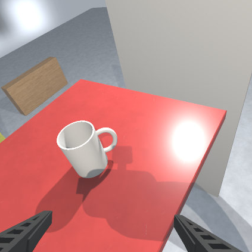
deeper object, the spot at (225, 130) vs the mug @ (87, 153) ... The spot at (225, 130).
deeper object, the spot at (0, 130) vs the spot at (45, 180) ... The spot at (0, 130).
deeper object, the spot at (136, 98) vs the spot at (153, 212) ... The spot at (136, 98).
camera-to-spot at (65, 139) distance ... 400 mm.
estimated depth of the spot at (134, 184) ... 380 mm.
